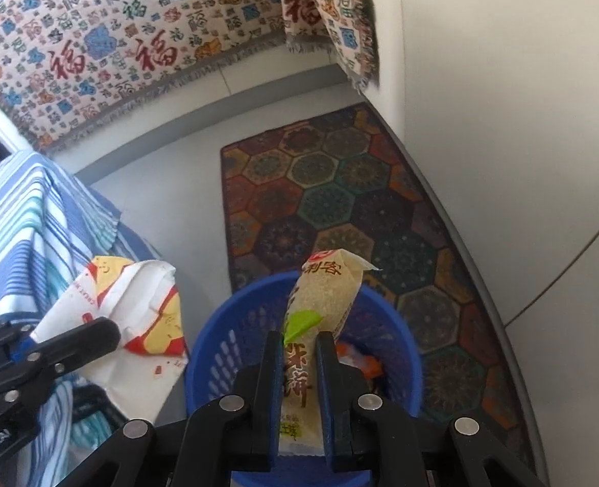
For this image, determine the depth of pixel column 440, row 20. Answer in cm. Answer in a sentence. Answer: Pixel column 440, row 20 has a depth from the camera of 29.4 centimetres.
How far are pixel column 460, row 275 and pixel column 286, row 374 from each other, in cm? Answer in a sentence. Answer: The distance from pixel column 460, row 275 to pixel column 286, row 374 is 55.5 centimetres.
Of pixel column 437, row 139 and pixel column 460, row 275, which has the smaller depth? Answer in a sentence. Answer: Looking at pixel column 437, row 139 and pixel column 460, row 275, the camera sits closer to pixel column 437, row 139.
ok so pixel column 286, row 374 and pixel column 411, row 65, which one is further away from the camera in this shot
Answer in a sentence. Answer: Comparing how far pixel column 286, row 374 and pixel column 411, row 65 are from the camera, the farther is pixel column 411, row 65.
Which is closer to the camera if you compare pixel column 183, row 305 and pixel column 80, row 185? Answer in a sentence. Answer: When pixel column 183, row 305 and pixel column 80, row 185 are compared by distance to the camera, the closer is pixel column 80, row 185.
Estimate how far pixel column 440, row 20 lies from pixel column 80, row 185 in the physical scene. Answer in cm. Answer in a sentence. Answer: In the real scene, pixel column 80, row 185 and pixel column 440, row 20 are separated by 61.8 centimetres, point to point.
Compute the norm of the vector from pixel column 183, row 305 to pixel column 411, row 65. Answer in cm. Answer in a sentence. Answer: The distance from pixel column 183, row 305 to pixel column 411, row 65 is 65.6 centimetres.
